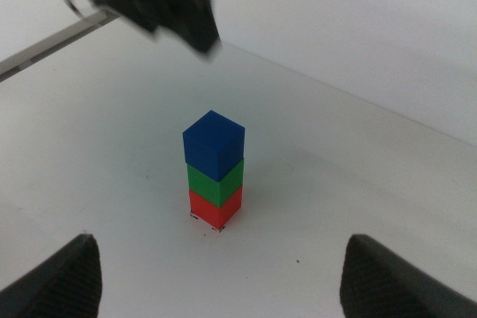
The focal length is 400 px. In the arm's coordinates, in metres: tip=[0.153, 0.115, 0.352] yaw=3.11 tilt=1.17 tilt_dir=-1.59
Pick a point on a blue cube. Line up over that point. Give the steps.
Blue cube: pixel (214, 137)
Spot straight below the gripper: below the image
Offset right in the image: about 0.006 m
Offset up in the image: about 0.266 m
Image right, in the arm's axes = (cos(yaw), sin(yaw)) = (cos(3.11), sin(3.11)) = (-1.000, 0.032)
Image up, in the arm's axes = (-sin(yaw), cos(yaw)) = (-0.032, -1.000)
Move = offset right * image right + offset up * image up = 0.006 * (-1.000, 0.032) + 0.266 * (-0.032, -1.000) = (-0.015, -0.266) m
Goal = tip + move = (0.153, 0.115) + (-0.015, -0.266) = (0.138, -0.151) m
Distance to move = sqrt((-0.015)^2 + (-0.266)^2) = 0.266 m
Already lined up (within 0.02 m)? 0.266 >= 0.02, so no
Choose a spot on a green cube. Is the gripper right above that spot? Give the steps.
Green cube: pixel (215, 191)
Spot straight below the gripper: below the image
Offset right in the image: about 0.008 m
Offset up in the image: about 0.251 m
Image right, in the arm's axes = (cos(yaw), sin(yaw)) = (cos(3.11), sin(3.11)) = (-1.000, 0.032)
Image up, in the arm's axes = (-sin(yaw), cos(yaw)) = (-0.032, -1.000)
Move = offset right * image right + offset up * image up = 0.008 * (-1.000, 0.032) + 0.251 * (-0.032, -1.000) = (-0.016, -0.251) m
Goal = tip + move = (0.153, 0.115) + (-0.016, -0.251) = (0.137, -0.136) m
Distance to move = sqrt((-0.016)^2 + (-0.251)^2) = 0.252 m
Lined up (within 0.02 m)? 0.252 >= 0.02, so no
